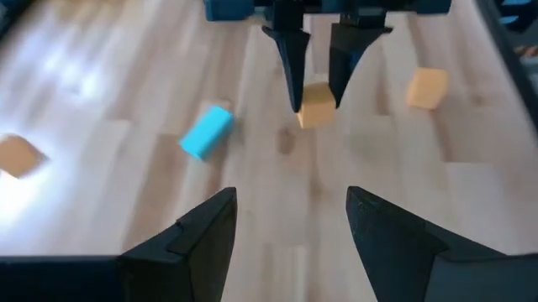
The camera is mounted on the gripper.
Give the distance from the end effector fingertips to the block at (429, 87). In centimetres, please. 24.1 cm
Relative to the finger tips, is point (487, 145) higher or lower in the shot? higher
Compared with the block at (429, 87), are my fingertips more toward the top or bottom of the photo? bottom
